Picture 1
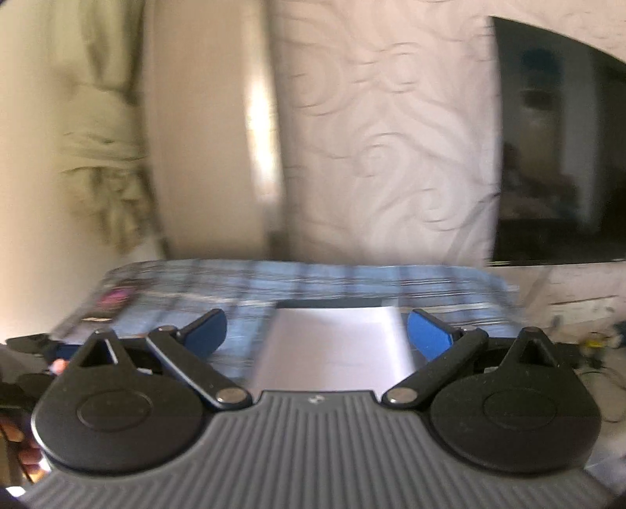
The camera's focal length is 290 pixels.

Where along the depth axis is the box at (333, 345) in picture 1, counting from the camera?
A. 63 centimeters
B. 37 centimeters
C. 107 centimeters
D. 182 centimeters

B.

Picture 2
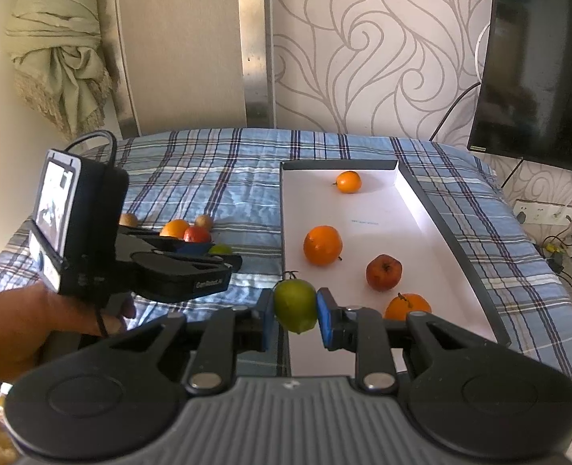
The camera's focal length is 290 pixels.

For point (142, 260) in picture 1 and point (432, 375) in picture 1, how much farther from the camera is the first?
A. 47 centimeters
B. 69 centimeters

B.

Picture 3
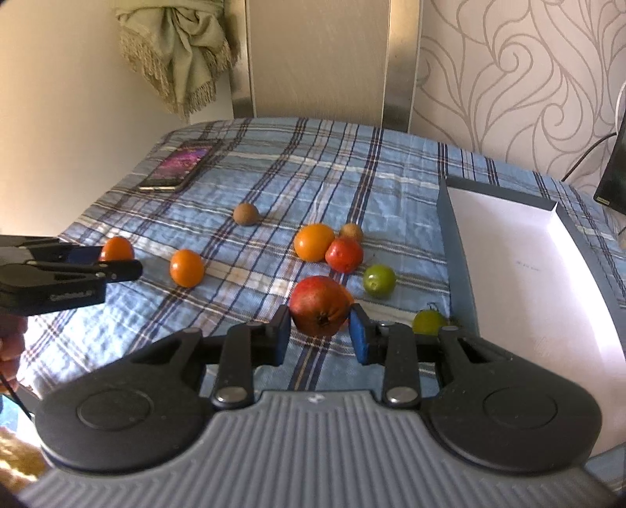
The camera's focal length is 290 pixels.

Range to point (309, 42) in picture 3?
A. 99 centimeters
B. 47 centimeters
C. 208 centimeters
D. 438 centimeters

B.

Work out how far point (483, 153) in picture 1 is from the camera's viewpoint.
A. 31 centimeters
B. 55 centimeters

B.

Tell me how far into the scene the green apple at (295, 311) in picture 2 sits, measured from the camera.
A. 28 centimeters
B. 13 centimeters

B.

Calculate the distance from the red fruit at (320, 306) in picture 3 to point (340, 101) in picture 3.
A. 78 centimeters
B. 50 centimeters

B.

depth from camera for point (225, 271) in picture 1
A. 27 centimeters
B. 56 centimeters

B.

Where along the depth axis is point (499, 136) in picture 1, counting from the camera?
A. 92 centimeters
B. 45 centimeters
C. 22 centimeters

B.

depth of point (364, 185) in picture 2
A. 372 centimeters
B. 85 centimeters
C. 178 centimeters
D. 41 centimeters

D.

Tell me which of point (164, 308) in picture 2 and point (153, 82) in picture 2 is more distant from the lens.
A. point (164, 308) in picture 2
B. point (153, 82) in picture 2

B.

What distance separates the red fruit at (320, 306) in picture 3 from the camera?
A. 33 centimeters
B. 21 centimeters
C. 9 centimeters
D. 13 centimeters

D.

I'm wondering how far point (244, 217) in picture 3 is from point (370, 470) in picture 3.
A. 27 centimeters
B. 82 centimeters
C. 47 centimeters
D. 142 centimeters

A.

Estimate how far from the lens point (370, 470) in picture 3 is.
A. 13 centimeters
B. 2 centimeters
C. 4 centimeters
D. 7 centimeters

C.

